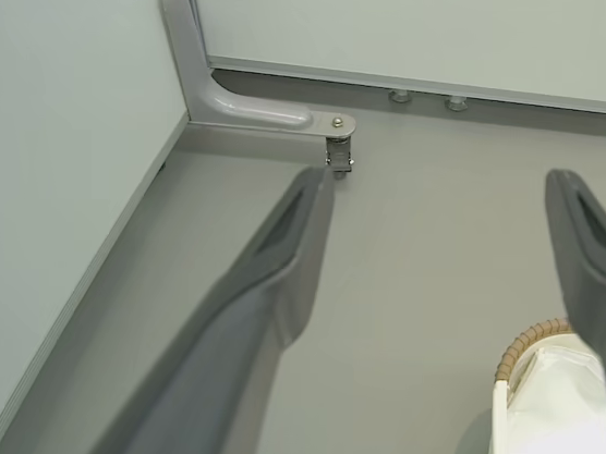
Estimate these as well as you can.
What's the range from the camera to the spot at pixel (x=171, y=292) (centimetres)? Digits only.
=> 63.1
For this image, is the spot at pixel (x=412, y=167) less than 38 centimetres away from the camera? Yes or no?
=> no
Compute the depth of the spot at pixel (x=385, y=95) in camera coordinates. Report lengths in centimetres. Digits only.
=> 83.7
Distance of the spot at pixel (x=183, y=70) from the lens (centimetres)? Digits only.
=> 64.2
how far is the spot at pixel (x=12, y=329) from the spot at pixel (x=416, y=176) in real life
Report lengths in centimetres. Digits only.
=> 46.9
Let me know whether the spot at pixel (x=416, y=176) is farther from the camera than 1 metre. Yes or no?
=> no
